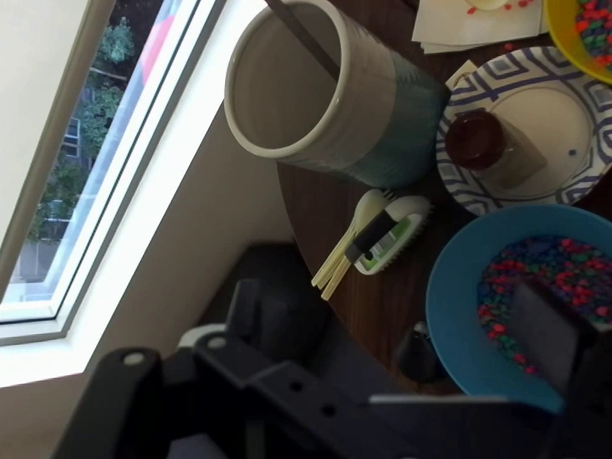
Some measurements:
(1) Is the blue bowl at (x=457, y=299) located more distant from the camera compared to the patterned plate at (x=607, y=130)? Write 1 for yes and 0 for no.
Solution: 1
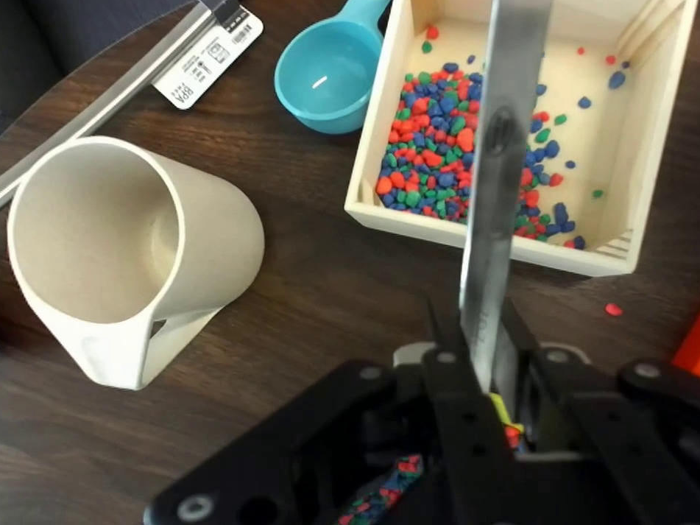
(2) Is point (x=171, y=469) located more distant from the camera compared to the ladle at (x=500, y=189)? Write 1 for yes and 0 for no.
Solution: 1
